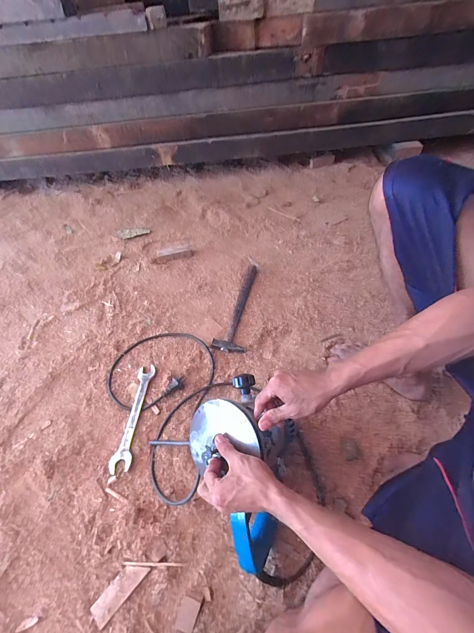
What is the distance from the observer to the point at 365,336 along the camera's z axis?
74.8 cm

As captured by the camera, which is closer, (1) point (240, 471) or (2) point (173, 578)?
(1) point (240, 471)

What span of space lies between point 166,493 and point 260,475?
0.887ft

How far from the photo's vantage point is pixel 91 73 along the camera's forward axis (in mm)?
978

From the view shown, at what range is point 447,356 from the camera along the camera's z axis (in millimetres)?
369

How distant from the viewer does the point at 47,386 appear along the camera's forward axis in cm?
72.0

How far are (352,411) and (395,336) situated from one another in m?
0.311

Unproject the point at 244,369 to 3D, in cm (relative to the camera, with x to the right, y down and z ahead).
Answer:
(1.8, 13.2, 71.0)

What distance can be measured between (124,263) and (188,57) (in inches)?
28.38

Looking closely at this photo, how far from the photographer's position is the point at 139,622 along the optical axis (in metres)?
0.461

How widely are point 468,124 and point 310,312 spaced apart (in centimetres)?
115.5

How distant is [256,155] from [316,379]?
1.094 meters

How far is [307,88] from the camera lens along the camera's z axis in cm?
101.3

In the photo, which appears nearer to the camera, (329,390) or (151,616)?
(329,390)

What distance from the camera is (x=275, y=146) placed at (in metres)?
1.166

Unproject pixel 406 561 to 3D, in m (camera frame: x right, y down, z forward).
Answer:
(0.171, 0.247, 0.288)

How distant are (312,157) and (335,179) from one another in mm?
137

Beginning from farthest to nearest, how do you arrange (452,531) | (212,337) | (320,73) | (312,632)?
(320,73)
(212,337)
(452,531)
(312,632)

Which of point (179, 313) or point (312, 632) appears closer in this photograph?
point (312, 632)

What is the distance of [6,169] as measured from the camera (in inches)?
47.05

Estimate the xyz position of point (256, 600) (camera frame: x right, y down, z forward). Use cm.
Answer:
(3.2, 46.6, 46.9)

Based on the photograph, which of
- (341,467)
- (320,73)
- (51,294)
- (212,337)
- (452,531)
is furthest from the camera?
(320,73)

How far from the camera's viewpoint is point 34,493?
0.577 metres
